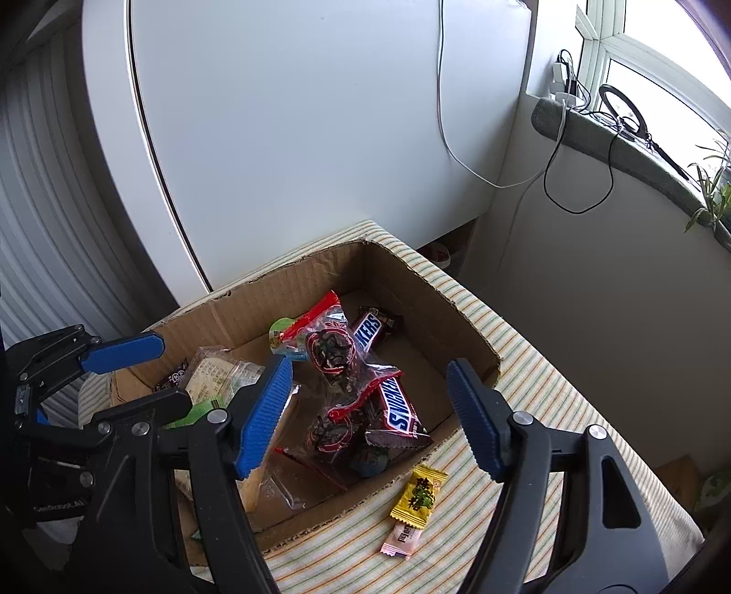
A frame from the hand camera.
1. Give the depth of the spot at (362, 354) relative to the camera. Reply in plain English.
Roughly 0.189 meters.
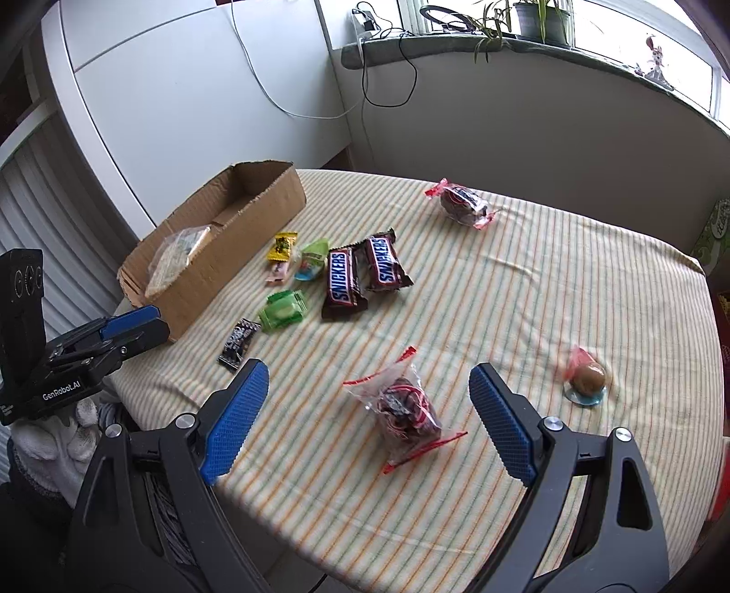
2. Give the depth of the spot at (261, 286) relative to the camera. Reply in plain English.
Roughly 0.288 meters.
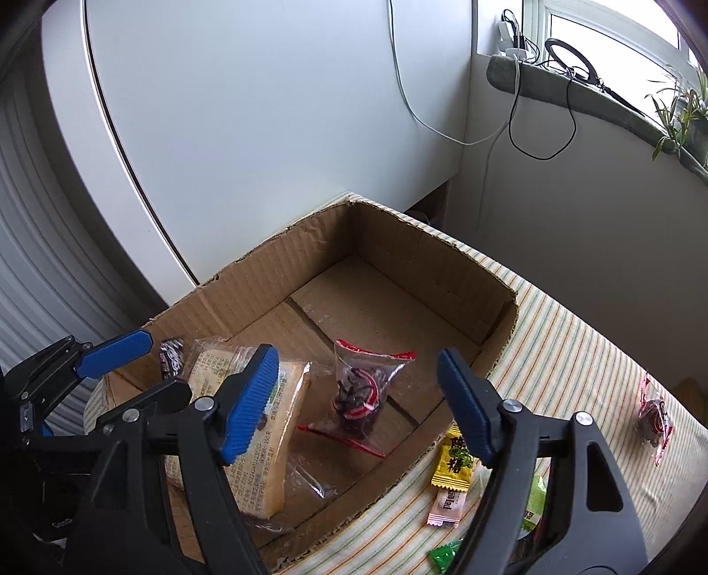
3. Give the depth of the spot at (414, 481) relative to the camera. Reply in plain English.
Roughly 0.138 meters.
